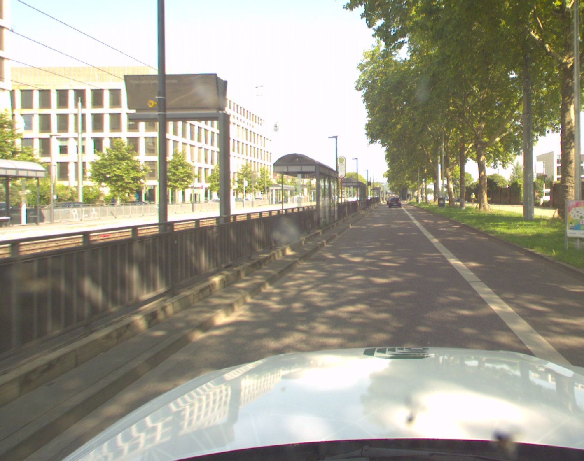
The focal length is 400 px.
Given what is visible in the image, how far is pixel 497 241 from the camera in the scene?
36.8ft

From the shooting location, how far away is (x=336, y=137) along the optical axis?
72.2 ft

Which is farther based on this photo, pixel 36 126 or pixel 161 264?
pixel 36 126

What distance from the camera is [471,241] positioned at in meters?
11.8

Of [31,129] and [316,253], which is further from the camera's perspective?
[31,129]

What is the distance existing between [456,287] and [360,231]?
1165 cm

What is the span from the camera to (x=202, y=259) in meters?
6.56

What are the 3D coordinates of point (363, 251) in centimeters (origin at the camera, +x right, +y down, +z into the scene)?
(215, 61, 1152)

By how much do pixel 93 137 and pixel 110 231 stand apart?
54.4 metres

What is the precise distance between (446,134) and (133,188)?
3341cm

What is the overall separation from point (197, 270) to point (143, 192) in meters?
44.2

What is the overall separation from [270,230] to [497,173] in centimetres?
5582

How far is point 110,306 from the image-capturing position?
4754mm

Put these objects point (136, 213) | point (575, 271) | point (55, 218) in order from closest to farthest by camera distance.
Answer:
point (575, 271), point (55, 218), point (136, 213)

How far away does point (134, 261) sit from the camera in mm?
5098

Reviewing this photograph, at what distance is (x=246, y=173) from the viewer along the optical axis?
8368cm

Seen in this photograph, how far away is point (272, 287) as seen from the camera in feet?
24.5

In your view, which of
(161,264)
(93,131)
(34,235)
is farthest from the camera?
(93,131)

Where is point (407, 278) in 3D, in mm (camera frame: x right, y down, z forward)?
(2154, 885, 7212)

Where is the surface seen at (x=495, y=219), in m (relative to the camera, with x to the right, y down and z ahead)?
(10.55, -0.49, 19.01)

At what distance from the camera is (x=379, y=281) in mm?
7226

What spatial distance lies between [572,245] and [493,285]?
4289 mm
